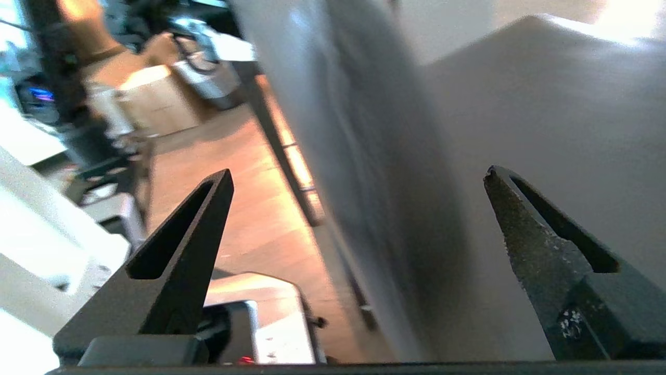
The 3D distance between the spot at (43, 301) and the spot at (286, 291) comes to 0.395m.
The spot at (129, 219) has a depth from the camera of 0.470m.
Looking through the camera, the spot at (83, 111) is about 0.518m away.
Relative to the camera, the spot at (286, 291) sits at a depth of 0.638m.
